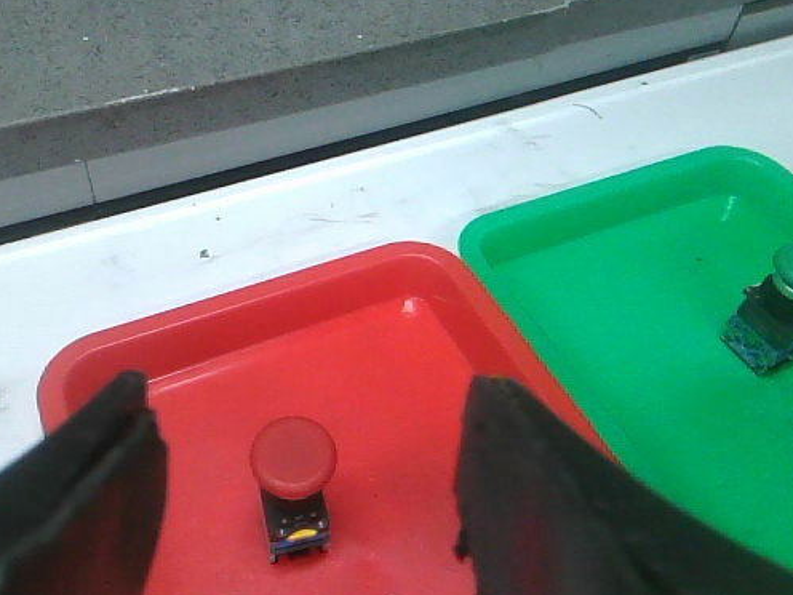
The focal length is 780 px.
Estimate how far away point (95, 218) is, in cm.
56.2
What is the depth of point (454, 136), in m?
0.636
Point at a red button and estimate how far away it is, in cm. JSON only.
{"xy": [294, 448], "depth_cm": 34.5}
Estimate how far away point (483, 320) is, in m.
0.459
